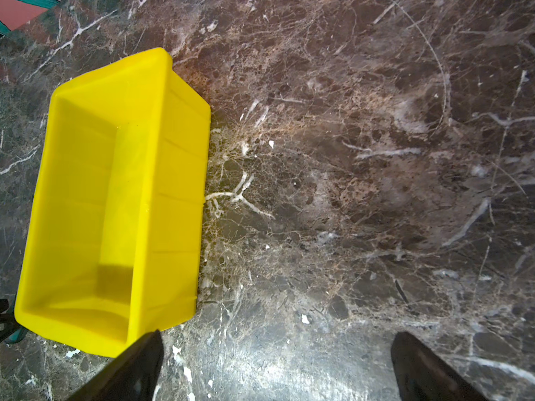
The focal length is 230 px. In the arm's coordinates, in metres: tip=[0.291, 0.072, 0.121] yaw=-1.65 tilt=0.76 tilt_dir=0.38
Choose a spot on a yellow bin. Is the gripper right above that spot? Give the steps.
Yellow bin: pixel (109, 279)
Spot straight below the gripper: (323, 301)
Offset right in the picture ≈ -0.250 m
Offset up in the picture ≈ 0.012 m
Picture right, in the arm's axes = (cos(yaw), sin(yaw)) = (cos(-1.65), sin(-1.65)) = (-0.079, -0.997)
Picture up, in the arm's axes = (-sin(yaw), cos(yaw)) = (0.997, -0.079)
Move = offset right × picture right + offset up × picture up = -0.250 × (-0.079, -0.997) + 0.012 × (0.997, -0.079) = (0.032, 0.248) m
Target = tip + move = (0.291, 0.072) + (0.032, 0.248) = (0.323, 0.320) m
Distance to move = √(0.032² + 0.248²) = 0.250 m
Lined up (within 0.02 m)? 0.250 ≥ 0.02, so no
